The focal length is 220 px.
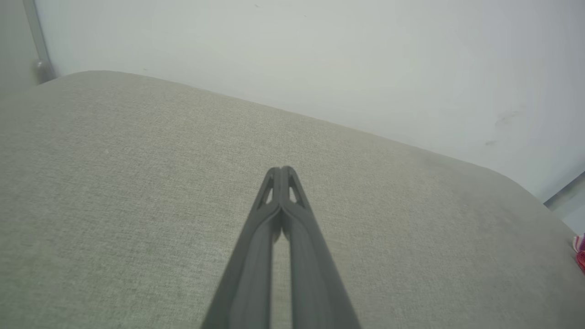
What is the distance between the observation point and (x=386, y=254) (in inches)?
9.68

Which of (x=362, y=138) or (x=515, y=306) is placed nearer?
(x=515, y=306)

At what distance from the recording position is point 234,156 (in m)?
0.300

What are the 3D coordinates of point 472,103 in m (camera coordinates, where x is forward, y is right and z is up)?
(0.670, 0.554, 0.163)

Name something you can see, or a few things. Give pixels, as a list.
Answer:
- garment [578, 247]

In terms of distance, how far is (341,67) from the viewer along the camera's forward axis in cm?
61.6

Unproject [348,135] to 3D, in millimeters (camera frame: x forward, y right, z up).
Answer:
(462, 117, 45)

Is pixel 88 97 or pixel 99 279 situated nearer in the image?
pixel 99 279

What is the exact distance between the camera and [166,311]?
155 mm

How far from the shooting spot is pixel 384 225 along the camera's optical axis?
0.275 metres

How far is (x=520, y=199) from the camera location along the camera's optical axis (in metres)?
0.460

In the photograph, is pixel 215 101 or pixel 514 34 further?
pixel 514 34

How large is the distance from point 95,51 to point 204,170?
2.101 feet

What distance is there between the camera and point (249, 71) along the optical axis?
2.051 feet

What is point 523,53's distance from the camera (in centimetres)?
58.4

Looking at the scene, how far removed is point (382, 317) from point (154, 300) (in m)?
0.190

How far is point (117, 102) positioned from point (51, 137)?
0.355 feet
